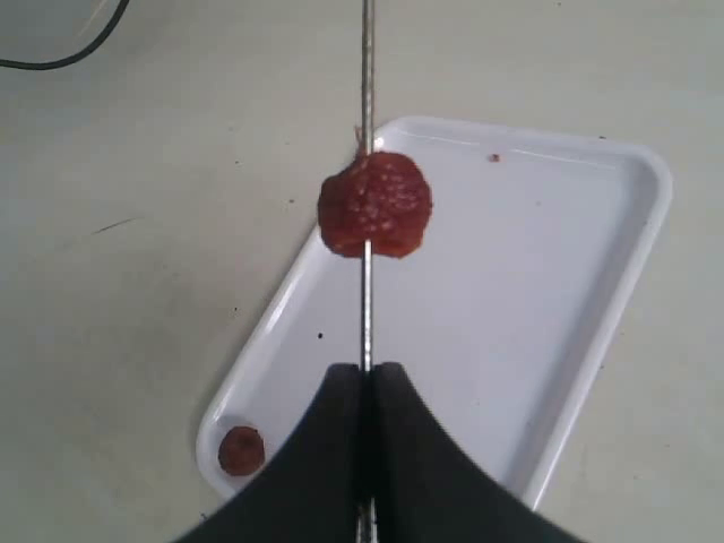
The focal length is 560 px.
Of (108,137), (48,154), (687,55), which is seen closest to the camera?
(687,55)

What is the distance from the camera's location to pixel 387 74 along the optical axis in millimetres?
425

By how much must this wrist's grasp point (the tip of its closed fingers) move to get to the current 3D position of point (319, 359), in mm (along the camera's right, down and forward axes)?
(-26, 31, 212)

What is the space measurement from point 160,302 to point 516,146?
0.287 meters

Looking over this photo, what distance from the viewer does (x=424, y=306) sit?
31.4 cm

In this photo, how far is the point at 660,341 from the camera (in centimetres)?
24.9

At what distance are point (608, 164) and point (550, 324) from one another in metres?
0.092

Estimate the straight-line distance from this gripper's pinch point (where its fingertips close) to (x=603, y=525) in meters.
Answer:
0.164

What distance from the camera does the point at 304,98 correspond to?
463 mm

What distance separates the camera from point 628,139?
11.89 inches

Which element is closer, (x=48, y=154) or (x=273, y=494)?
(x=273, y=494)

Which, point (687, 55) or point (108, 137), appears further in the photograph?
point (108, 137)

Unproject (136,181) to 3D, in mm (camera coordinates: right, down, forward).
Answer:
(-213, -66, 534)

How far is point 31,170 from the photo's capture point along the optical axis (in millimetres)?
658

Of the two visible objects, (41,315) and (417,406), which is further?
(41,315)

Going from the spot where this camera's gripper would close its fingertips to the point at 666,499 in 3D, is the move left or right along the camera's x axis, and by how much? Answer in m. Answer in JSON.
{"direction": "right", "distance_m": 0.119}

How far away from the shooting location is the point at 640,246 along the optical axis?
0.265 meters

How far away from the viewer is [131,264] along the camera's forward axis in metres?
0.475

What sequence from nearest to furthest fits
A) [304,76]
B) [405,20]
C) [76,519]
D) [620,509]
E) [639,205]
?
[620,509] → [639,205] → [76,519] → [405,20] → [304,76]

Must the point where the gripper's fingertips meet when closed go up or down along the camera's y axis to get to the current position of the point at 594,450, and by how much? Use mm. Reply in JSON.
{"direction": "down", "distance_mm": 52}

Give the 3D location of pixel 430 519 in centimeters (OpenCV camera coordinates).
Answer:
(0.8, 3.1, 6.5)

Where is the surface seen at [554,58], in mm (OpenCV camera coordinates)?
(122, -121, 353)

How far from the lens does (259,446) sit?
317 mm

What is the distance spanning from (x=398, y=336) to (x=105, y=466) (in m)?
0.227

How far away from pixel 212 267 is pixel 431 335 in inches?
7.69

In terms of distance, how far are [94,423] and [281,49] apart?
35.1 centimetres

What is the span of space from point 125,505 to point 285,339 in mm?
146
